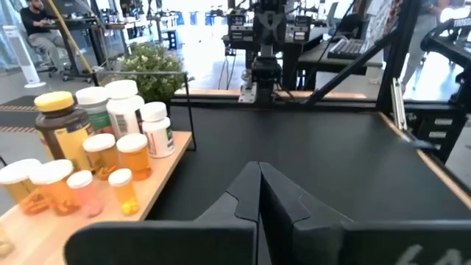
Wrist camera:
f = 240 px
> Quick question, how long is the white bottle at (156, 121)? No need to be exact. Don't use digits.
four inches
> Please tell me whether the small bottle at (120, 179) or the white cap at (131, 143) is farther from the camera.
the white cap
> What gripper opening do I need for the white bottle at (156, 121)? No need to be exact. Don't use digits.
two inches
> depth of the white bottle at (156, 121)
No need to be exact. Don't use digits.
seventeen inches
